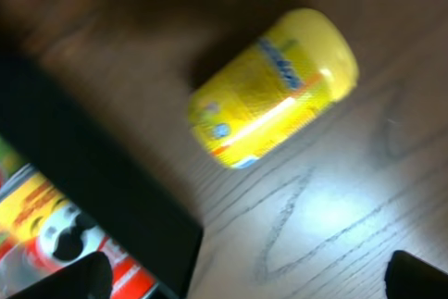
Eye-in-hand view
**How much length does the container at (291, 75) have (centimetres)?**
9.4 centimeters

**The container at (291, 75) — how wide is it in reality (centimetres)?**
5.3 centimeters

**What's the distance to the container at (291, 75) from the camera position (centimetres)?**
15.5 centimeters

